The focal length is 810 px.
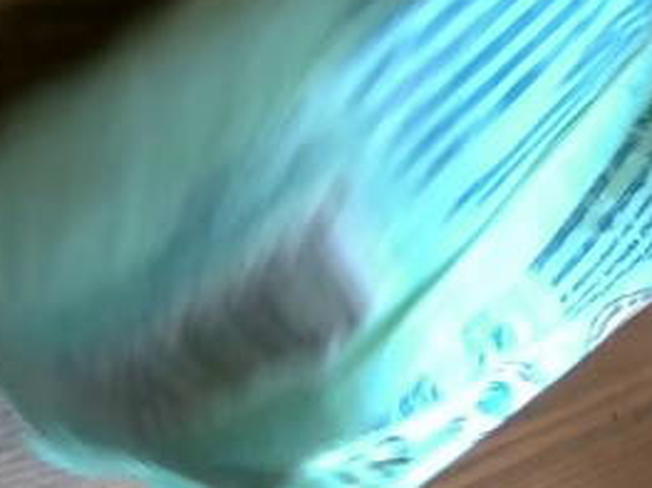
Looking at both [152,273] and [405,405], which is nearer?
[152,273]

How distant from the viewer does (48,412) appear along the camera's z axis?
4.39 inches

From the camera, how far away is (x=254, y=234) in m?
0.102

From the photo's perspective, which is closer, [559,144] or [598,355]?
[559,144]

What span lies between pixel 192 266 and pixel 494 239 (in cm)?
4.3

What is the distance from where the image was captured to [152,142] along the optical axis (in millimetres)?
91

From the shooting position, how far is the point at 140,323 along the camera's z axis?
4.13 inches

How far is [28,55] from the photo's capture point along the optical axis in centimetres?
8.0

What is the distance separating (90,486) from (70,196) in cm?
6.0

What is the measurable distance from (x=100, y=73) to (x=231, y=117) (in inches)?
0.61

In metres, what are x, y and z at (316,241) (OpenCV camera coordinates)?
(-0.001, 0.000, 0.105)

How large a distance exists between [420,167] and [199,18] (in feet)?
0.113

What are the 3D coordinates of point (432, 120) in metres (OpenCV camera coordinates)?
(0.013, -0.015, 0.101)

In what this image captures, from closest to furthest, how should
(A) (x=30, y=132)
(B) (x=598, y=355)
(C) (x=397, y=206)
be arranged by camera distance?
(A) (x=30, y=132)
(C) (x=397, y=206)
(B) (x=598, y=355)

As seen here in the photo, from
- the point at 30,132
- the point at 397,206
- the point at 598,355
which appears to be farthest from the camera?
the point at 598,355

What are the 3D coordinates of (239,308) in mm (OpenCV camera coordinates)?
(-12, 9, 108)

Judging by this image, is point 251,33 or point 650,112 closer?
point 251,33

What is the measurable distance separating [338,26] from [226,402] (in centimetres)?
5.6

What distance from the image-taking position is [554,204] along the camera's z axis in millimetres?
117

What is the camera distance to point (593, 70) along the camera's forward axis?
0.106 m

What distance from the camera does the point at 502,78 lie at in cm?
10.1

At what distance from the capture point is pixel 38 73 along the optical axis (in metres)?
0.082
